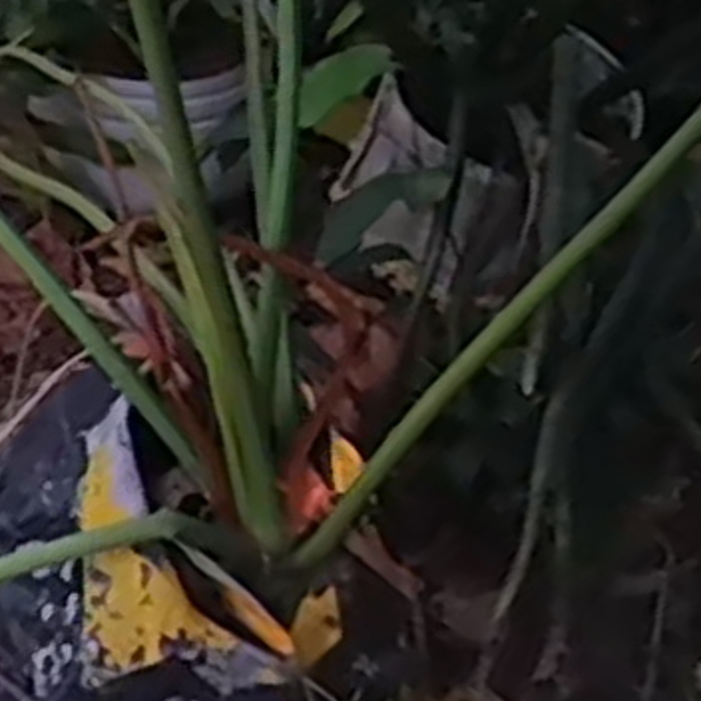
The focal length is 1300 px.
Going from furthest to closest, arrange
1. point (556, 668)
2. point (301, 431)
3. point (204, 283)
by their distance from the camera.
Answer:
point (556, 668) → point (301, 431) → point (204, 283)

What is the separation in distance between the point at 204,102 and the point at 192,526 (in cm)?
49.7

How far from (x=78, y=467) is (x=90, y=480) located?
0.048ft

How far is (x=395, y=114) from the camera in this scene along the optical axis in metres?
1.06

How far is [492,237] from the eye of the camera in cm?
108.3

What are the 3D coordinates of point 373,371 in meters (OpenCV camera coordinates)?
(0.019, 0.017, 1.155)

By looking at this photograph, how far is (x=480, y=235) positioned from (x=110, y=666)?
531 millimetres

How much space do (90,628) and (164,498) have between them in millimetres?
76

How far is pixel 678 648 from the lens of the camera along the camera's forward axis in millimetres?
978

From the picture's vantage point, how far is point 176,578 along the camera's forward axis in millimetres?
670

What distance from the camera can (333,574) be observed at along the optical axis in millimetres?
713

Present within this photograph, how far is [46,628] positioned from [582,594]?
1.372 feet

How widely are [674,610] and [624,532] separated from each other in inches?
2.48

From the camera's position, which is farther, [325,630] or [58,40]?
[58,40]

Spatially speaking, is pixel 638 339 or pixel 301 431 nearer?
pixel 301 431

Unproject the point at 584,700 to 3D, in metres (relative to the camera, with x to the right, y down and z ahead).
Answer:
(0.159, 0.239, 0.950)

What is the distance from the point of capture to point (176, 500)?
0.70m

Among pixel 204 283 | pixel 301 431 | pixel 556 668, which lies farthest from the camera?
pixel 556 668

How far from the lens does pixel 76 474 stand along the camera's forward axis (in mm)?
703

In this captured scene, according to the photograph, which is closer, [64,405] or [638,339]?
[64,405]

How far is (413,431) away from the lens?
2.232 ft

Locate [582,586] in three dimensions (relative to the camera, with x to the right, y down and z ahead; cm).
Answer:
(16.3, 16.5, 96.7)

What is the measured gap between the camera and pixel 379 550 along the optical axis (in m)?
0.71
